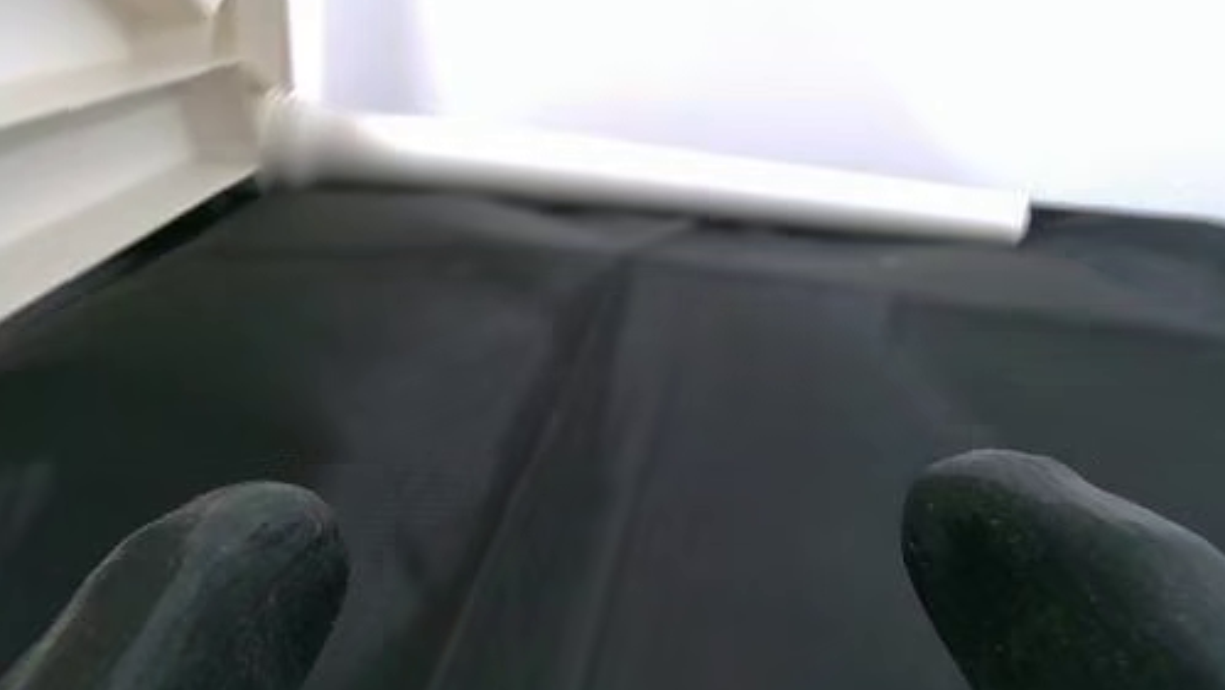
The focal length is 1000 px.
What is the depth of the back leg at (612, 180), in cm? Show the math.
Real span ≈ 39.7 cm
Edges: (263, 135), (1025, 234)
Span in pixels = sqrt((1025 - 263)^2 + (234 - 135)^2) = 768 px
Depth = focal length * real span / span in pixels = 1000 * 39.7 / 768 = 51.7 cm
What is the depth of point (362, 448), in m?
0.23
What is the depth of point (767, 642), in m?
0.17
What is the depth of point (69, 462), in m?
0.22
